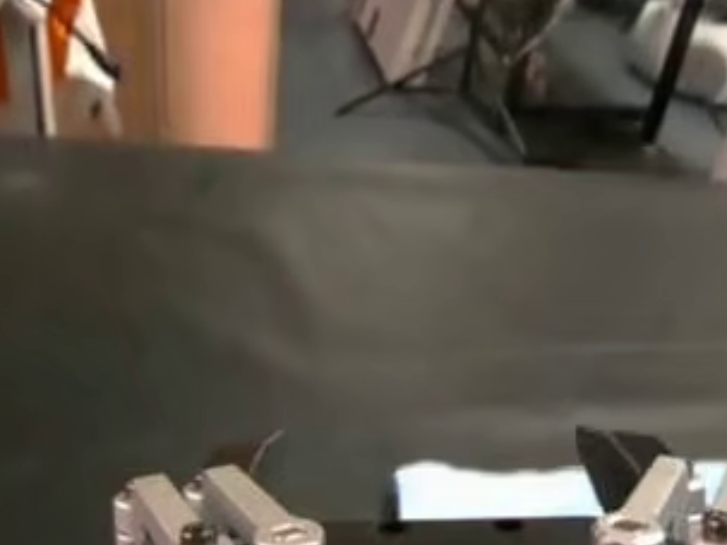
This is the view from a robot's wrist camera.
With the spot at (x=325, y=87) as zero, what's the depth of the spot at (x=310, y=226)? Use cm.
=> -206.1 centimetres
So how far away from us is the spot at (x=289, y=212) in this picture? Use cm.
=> 39.5 centimetres
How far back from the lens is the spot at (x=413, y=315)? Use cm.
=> 34.3 centimetres
